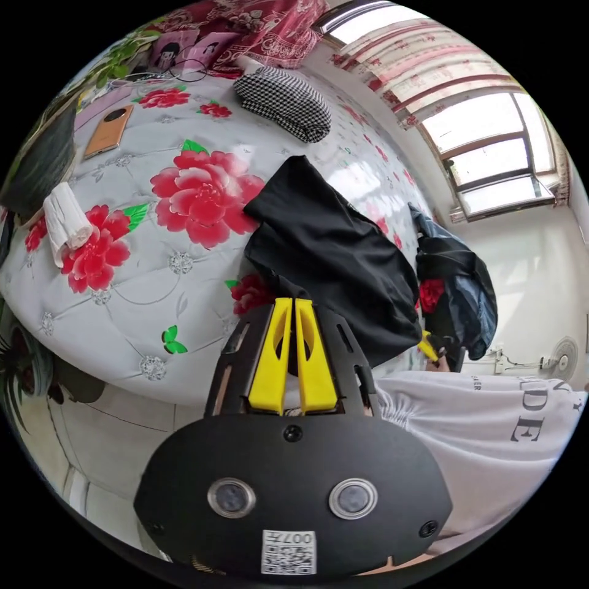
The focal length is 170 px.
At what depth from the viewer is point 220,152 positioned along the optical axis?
9.64 inches

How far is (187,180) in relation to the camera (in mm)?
212

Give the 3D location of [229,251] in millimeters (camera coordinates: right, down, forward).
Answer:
(-103, -75, 250)

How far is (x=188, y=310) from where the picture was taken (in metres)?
0.207

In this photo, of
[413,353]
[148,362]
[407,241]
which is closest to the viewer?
[148,362]

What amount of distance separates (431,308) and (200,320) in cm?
93.7

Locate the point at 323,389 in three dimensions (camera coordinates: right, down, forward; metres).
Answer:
(0.011, 0.037, 0.066)

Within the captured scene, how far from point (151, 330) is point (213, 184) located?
24.9 centimetres

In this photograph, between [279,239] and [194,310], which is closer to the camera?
[194,310]

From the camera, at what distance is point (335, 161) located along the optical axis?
46.4 centimetres

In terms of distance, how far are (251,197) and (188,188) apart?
112mm

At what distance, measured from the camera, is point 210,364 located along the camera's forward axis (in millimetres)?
210

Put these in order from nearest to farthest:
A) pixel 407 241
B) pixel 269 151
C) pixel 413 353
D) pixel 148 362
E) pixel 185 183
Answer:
pixel 148 362 → pixel 185 183 → pixel 269 151 → pixel 413 353 → pixel 407 241

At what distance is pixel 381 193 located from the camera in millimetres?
639

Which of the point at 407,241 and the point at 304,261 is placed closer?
the point at 304,261

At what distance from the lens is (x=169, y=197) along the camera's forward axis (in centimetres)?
19.8

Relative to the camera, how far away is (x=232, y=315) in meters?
0.241

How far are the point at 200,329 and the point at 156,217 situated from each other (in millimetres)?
180

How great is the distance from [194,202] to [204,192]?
25 millimetres

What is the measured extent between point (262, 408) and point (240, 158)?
0.400m

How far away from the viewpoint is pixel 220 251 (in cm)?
24.2

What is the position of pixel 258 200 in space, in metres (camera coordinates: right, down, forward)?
(-0.068, -0.181, 0.280)
